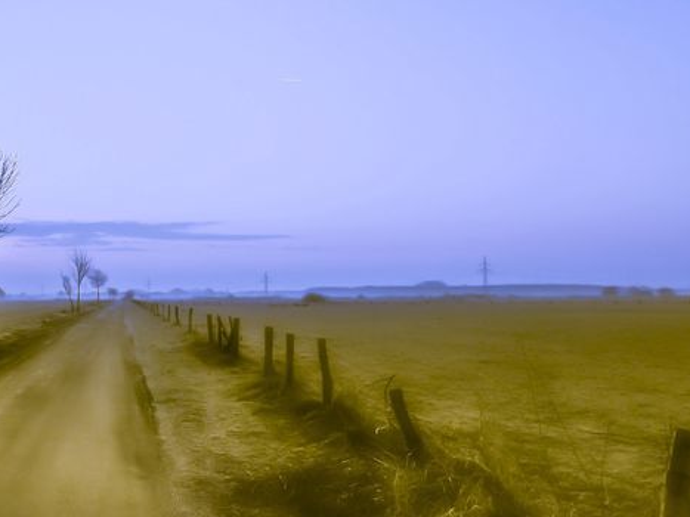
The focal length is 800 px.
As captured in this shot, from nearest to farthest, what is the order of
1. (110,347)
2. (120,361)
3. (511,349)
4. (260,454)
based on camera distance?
(260,454) < (120,361) < (110,347) < (511,349)

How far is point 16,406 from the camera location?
15.4m

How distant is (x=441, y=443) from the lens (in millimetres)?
11465

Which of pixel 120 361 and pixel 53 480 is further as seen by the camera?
pixel 120 361

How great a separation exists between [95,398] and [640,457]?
10.4 meters

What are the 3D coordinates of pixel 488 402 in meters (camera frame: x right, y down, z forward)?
(3.05, 3.43, 20.55)

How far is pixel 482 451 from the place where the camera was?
9787 mm

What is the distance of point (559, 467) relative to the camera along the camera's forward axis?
40.9 feet

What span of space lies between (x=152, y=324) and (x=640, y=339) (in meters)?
35.9

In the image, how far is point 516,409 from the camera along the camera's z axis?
19377 mm

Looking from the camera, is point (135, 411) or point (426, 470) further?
point (135, 411)

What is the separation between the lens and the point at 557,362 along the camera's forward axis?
113 ft

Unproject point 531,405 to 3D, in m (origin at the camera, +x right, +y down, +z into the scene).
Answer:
(3.90, 3.40, 20.25)

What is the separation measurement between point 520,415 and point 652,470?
541 cm

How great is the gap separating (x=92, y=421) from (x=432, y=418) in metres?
6.68

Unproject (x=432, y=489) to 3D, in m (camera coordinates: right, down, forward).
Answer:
(0.81, 2.46, 9.06)

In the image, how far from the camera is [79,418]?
14.3 m

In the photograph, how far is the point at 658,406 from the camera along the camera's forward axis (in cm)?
2133

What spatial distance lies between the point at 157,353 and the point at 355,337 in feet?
68.6

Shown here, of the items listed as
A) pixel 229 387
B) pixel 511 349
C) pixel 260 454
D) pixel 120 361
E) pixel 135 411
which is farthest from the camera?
pixel 511 349

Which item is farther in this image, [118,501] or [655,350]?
[655,350]

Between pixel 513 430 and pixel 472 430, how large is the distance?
100 centimetres

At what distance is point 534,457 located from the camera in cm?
1320
